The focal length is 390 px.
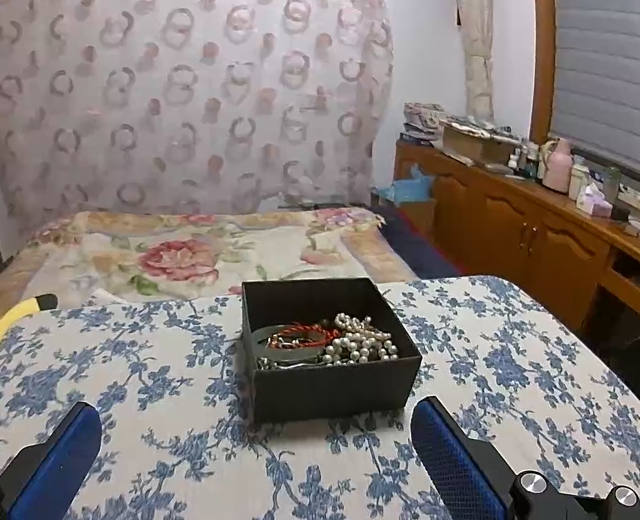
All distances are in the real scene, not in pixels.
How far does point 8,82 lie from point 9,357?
2.029 metres

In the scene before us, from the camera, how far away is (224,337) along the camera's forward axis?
1.204 ft

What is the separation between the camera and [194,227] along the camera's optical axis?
1343 millimetres

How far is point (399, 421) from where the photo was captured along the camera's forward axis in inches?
11.43

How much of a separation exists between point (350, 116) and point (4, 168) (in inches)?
79.17

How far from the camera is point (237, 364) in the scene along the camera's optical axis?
1.100ft

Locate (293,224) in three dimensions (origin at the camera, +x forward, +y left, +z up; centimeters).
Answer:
(143.1, 9.9, 13.1)

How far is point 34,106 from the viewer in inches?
59.80

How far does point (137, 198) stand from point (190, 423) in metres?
1.976

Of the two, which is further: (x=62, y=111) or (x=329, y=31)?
(x=329, y=31)

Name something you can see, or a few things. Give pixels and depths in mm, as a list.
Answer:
- black jewelry box (330, 370): 262 mm

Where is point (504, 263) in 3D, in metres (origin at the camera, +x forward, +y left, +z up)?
(1.589, -0.833, 0.002)

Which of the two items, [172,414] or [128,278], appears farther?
[128,278]

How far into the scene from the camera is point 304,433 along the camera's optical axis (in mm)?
271

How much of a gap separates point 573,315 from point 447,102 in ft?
5.407

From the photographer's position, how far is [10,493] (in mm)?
48

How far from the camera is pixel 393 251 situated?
51.62 inches
